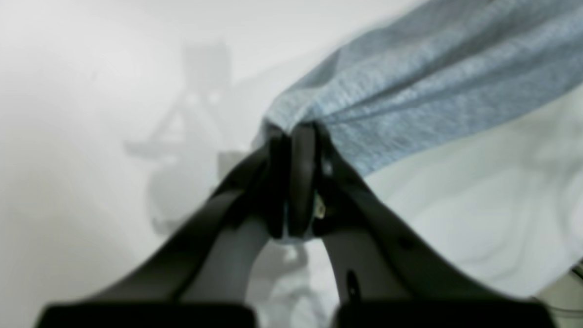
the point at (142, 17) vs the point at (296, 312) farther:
the point at (296, 312)
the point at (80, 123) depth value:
0.27 m
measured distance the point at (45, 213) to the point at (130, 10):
0.22 m
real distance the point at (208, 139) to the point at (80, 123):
0.13 m
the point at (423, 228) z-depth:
0.28 m
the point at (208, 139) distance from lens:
0.27 m
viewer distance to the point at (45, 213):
0.28 m
